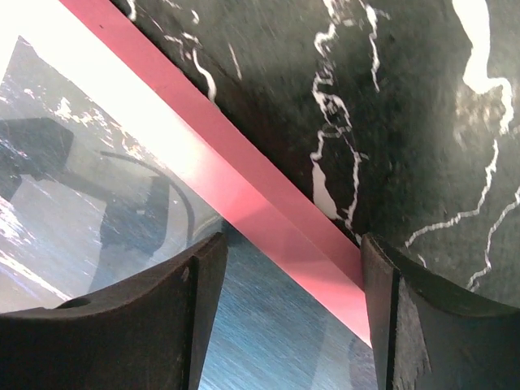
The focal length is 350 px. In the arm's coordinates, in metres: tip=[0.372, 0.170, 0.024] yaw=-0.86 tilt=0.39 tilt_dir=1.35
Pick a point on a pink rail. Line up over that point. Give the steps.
Pink rail: pixel (273, 211)
Where the gripper would land: (290, 240)
Gap right in the image ≈ -0.004 m
Gap up in the image ≈ 0.021 m
Image right, in the arm's axes = (cos(yaw), sin(yaw)) = (cos(-0.86), sin(-0.86)) = (0.652, -0.758)
Image up, in the arm's axes = (-sin(yaw), cos(yaw)) = (0.758, 0.652)
Move = gap right × image right + gap up × image up = -0.004 × (0.652, -0.758) + 0.021 × (0.758, 0.652) = (0.013, 0.017) m
Goal = tip + move = (0.372, 0.170) + (0.013, 0.017) = (0.385, 0.187) m
Distance to move = √(0.013² + 0.017²) = 0.021 m
Already lined up (within 0.02 m)? 0.021 ≥ 0.02, so no
